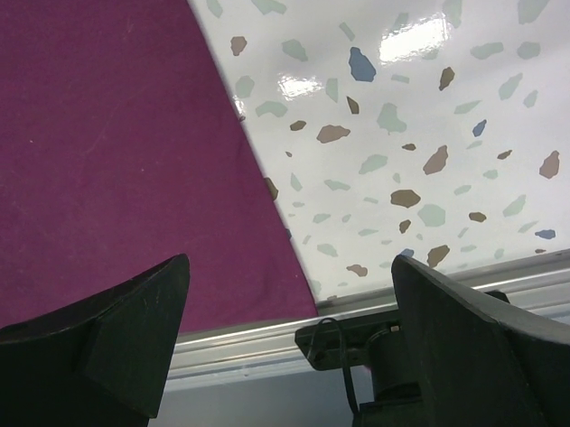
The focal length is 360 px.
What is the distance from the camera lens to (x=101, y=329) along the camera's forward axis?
3.20 inches

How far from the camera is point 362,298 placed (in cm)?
32.6

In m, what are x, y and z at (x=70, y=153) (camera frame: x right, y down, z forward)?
(-0.150, -0.042, 0.250)

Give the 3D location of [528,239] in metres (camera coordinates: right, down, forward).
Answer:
(0.190, 0.020, 0.269)

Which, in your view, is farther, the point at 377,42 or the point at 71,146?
the point at 71,146

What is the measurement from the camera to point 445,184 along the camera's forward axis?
0.246 metres

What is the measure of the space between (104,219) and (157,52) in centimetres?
14.6

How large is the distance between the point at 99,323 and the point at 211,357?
0.356m

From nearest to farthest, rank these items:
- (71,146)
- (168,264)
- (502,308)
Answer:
(502,308), (168,264), (71,146)

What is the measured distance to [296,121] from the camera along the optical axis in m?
0.227

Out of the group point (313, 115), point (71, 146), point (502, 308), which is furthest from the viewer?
point (71, 146)

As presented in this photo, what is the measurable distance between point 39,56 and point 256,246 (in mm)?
188

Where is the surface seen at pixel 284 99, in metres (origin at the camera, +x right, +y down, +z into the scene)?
(0.000, -0.069, 0.218)

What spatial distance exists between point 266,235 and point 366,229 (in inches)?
3.12

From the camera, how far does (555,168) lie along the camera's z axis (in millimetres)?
231

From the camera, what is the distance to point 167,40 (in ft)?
0.657

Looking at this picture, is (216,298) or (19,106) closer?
(19,106)

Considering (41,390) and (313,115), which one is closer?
(41,390)

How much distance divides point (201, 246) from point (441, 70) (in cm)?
21.6

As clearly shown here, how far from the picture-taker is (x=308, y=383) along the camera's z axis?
422mm

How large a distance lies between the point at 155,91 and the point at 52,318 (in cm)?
17.1

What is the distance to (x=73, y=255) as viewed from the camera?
31.5 cm

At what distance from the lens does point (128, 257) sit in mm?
311
